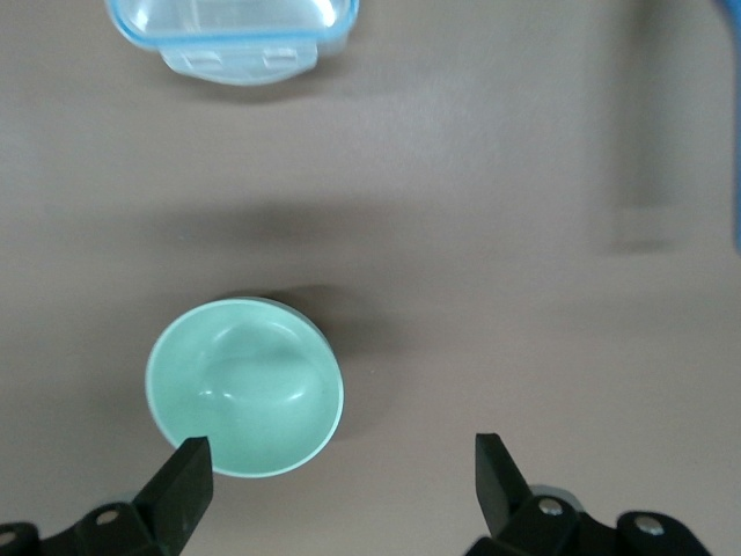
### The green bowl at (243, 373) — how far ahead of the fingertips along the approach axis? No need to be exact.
about 18 centimetres

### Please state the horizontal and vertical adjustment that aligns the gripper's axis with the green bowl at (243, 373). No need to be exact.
9 centimetres to the left, then 3 centimetres down

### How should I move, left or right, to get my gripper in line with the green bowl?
left

